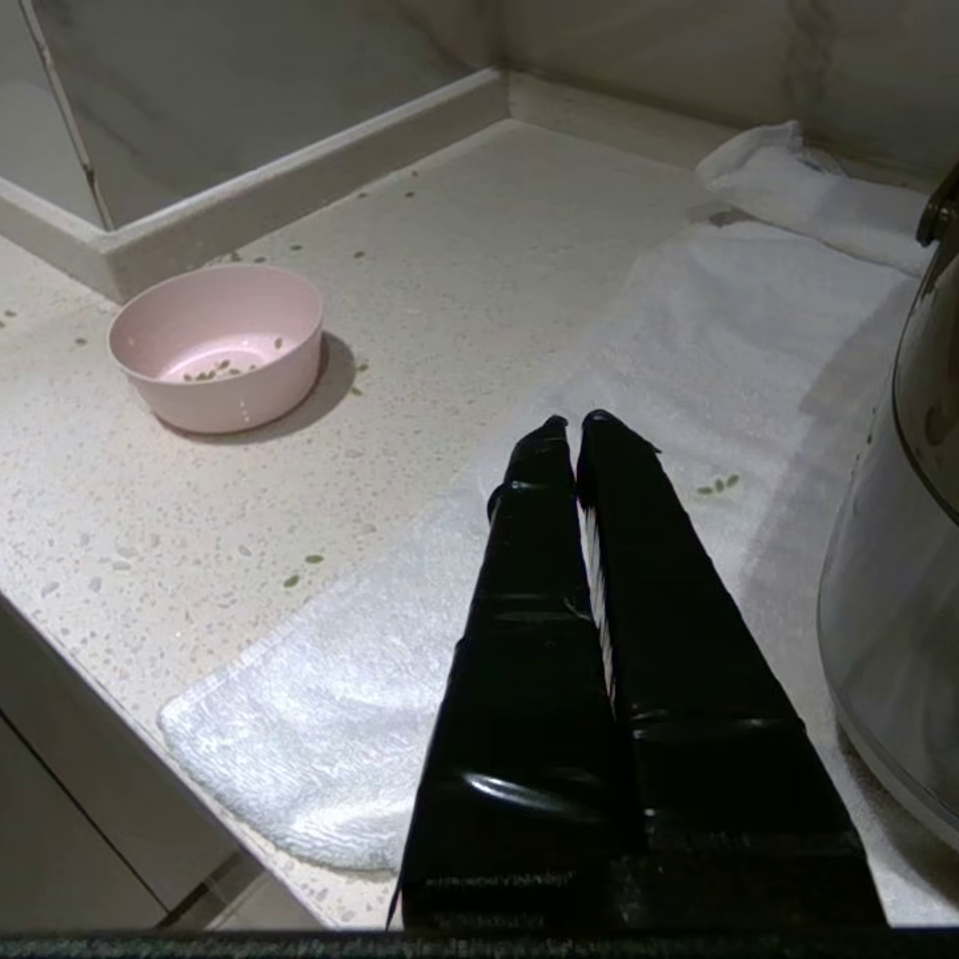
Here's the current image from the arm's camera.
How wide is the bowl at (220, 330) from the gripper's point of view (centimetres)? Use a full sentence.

The bowl at (220, 330) is roughly 11.9 centimetres across.

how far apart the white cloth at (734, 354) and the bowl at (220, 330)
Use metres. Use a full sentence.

From the white cloth at (734, 354) to the bowl at (220, 330) it is 0.317 metres.

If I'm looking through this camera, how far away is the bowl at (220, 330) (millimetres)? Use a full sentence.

The bowl at (220, 330) has a depth from the camera of 532 millimetres.

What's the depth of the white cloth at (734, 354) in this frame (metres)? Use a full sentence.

In this image, the depth of the white cloth at (734, 354) is roughly 0.508 metres.

